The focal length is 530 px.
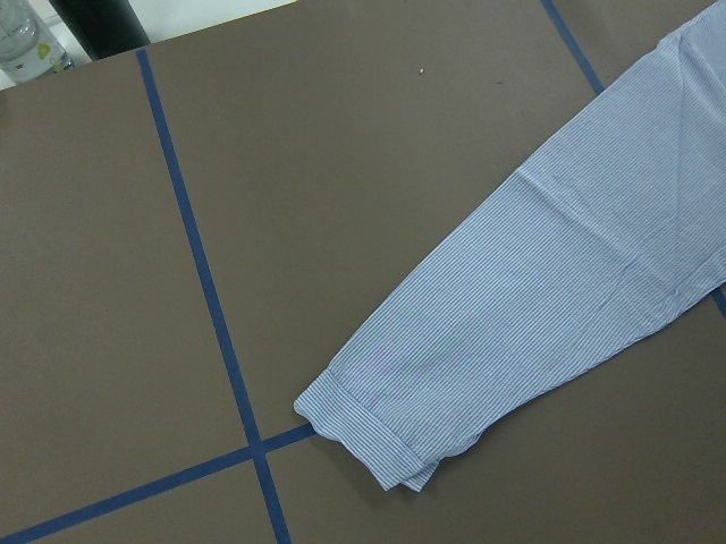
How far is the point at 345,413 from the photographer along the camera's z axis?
0.41 meters

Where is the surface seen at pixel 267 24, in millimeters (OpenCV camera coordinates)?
(-96, -251, 528)

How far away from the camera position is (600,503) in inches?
15.66

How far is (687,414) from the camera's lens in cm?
41.6

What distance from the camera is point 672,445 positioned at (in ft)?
1.34

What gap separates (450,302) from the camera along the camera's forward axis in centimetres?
44.1

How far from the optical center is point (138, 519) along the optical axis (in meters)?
0.40

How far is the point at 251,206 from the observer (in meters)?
0.47

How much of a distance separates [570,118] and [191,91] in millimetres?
360

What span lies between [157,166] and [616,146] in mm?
422

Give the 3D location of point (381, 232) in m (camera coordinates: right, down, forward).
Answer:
(0.016, -0.037, 0.463)

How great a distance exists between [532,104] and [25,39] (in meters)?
0.53

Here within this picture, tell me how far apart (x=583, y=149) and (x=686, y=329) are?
180mm

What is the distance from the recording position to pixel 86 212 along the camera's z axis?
0.47m

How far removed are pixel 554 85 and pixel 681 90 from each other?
0.12 metres

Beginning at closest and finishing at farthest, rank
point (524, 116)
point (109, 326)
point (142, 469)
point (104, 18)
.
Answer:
point (142, 469) → point (109, 326) → point (524, 116) → point (104, 18)

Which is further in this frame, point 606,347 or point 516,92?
point 516,92

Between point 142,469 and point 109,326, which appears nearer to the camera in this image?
point 142,469

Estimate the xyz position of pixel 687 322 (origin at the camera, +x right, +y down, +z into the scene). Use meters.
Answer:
(0.270, 0.039, 0.437)

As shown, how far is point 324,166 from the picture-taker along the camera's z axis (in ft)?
1.58

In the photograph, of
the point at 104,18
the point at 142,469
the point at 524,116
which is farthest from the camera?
the point at 104,18

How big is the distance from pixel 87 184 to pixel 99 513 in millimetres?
280
